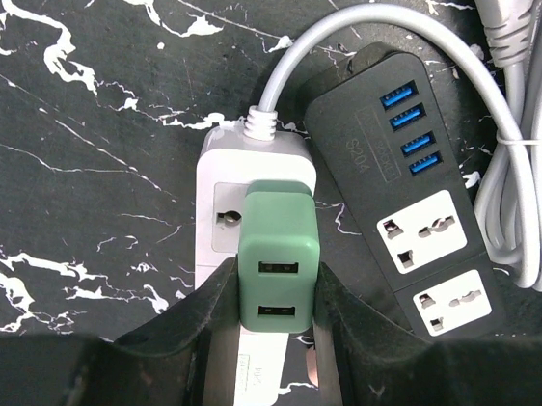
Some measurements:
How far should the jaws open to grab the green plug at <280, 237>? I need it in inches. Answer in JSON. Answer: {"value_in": 1.0}
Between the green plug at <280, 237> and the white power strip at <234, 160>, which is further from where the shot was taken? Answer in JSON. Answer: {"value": "white power strip"}
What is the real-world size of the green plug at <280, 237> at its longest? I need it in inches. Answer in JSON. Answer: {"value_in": 2.2}
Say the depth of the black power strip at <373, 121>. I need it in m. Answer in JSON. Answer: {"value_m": 0.144}
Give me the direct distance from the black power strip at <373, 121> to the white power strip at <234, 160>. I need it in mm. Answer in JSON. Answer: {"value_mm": 55}
